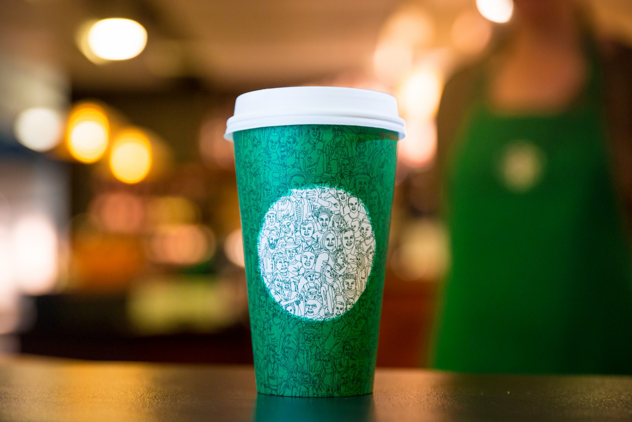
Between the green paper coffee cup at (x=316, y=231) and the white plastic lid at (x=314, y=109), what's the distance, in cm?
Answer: Estimated: 6.1 cm.
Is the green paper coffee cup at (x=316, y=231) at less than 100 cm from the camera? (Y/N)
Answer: Y.
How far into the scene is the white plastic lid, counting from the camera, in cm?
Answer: That's 46.9 cm.
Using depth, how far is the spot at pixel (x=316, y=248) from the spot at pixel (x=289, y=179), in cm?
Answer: Somewhere around 3.6 cm.
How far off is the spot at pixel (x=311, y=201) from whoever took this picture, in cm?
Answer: Close to 46.8 cm.
